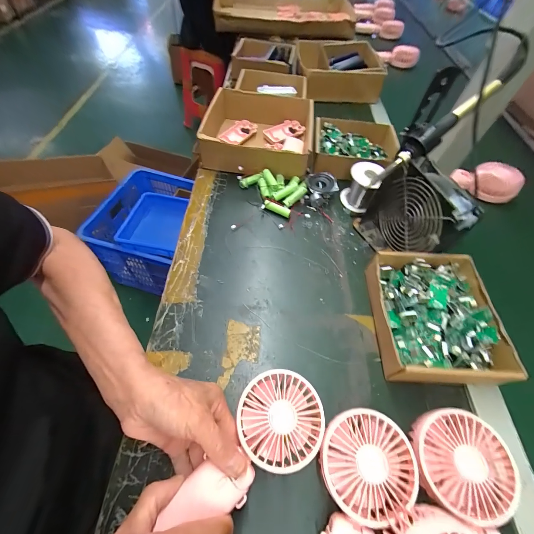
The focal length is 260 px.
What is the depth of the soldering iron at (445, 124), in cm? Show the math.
Edge pixels: (373, 181), (501, 86)
Physical span across the view ≈ 18.9 cm
Span in the image = sqrt((501 - 373)^2 + (181 - 86)^2) = 159 px
Distance from the camera = focal length * physical span / span in the image = 260 * 18.9 / 159 = 30.9 cm
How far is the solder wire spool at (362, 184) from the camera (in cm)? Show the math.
Edge pixels: (372, 162), (351, 212)
Physical span across the view ≈ 9.9 cm
Span in the image = sqrt((372 - 351)^2 + (212 - 162)^2) = 54 px
Distance from the camera = focal length * physical span / span in the image = 260 * 9.9 / 54 = 47.7 cm
